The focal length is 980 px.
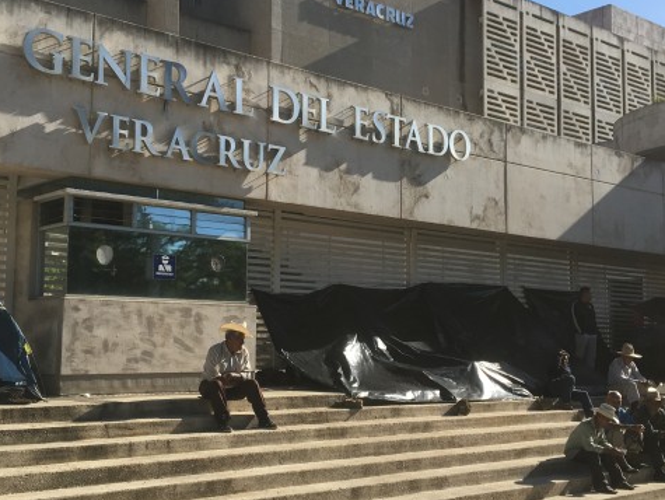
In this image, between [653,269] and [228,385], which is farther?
[653,269]

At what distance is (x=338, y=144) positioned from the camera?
14.8 m

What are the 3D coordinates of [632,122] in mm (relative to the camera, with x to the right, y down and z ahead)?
(7393, -3144, 24298)

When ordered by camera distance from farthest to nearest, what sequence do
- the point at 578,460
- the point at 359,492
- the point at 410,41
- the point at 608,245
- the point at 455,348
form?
1. the point at 410,41
2. the point at 608,245
3. the point at 455,348
4. the point at 578,460
5. the point at 359,492

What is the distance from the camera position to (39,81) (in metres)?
11.6

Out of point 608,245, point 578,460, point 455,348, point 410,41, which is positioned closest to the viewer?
point 578,460

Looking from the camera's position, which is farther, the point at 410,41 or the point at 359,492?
the point at 410,41

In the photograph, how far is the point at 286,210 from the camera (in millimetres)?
14963

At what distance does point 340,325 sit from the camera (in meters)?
14.2

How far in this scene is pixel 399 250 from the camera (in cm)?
1663

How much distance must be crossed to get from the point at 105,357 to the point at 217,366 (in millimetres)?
1943

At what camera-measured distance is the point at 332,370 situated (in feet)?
42.7

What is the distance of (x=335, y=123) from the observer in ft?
48.4

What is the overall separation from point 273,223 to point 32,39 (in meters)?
4.72

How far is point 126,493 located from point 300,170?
6.81m

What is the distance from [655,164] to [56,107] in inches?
533

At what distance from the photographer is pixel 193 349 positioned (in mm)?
12541

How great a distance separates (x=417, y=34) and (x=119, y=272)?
13632mm

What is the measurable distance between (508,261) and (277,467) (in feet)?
31.7

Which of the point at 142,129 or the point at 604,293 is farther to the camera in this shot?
the point at 604,293

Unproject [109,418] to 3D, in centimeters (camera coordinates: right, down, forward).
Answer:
(-226, 171, 998)

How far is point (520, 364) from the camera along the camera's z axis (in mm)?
15754

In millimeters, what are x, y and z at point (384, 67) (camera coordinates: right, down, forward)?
(1199, -4214, 22797)
